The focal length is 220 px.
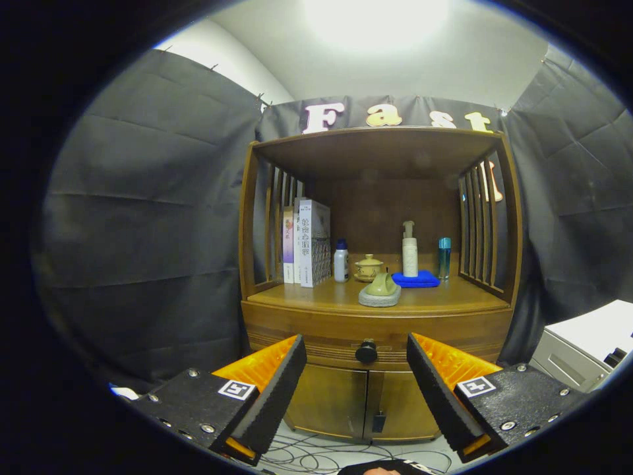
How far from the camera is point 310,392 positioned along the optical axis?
14.35 inches

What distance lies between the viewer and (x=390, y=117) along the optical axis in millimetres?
1215

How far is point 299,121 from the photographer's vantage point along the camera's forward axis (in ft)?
4.576

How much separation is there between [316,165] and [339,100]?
1.283 m

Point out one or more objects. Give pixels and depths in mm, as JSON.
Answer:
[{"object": "blue cloth", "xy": [417, 280], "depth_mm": 484}, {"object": "little teapot", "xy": [368, 268], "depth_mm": 557}, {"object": "small white bottle", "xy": [341, 262], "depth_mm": 576}, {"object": "countertop", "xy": [453, 301], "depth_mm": 343}, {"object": "pump bottle", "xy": [410, 251], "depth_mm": 562}, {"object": "slipper", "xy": [380, 291], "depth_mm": 365}]

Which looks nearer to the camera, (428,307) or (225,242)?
(428,307)

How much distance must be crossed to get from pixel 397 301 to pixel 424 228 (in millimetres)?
372

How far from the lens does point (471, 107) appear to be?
1044 mm

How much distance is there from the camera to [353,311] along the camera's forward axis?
0.353 meters

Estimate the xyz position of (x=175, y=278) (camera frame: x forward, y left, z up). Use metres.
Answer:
(0.767, 0.619, -0.185)

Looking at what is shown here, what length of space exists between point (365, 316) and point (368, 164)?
0.442m

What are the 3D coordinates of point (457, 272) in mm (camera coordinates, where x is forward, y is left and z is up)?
(582, -450, -127)

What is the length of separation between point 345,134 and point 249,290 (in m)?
0.420

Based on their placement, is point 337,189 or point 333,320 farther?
point 337,189

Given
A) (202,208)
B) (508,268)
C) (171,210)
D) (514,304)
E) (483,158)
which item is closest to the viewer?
(514,304)

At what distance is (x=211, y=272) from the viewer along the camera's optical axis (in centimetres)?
92.0

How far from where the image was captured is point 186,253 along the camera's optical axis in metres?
0.831

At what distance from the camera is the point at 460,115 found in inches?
42.03
